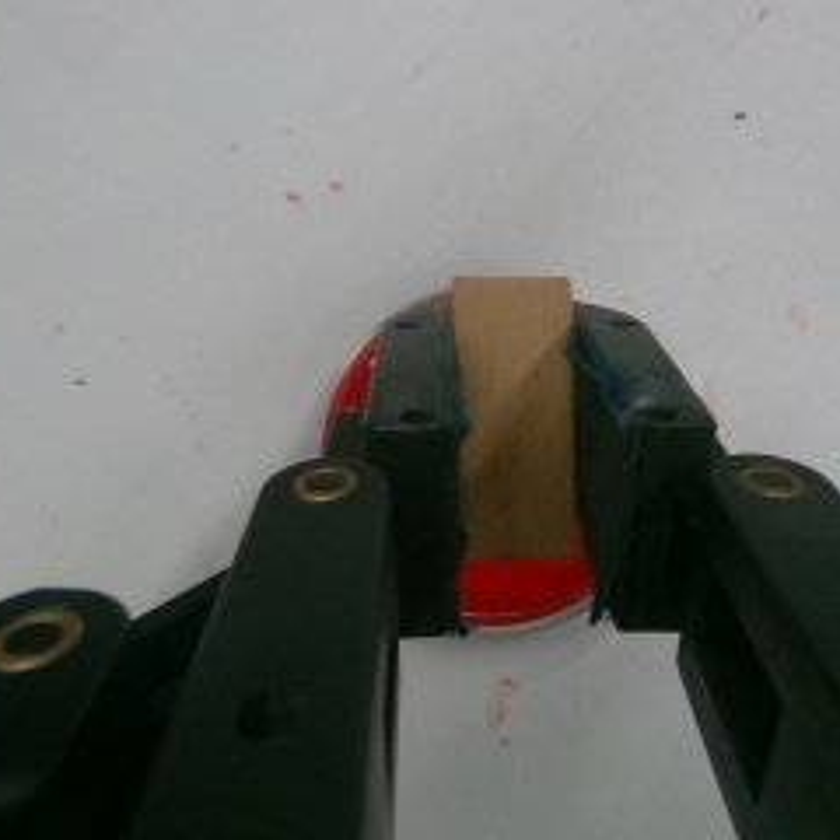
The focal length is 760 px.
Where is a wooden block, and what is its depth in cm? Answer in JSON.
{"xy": [512, 309], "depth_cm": 10.6}
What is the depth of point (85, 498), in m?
0.19
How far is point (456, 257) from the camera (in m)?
0.19
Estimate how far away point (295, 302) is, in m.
0.20
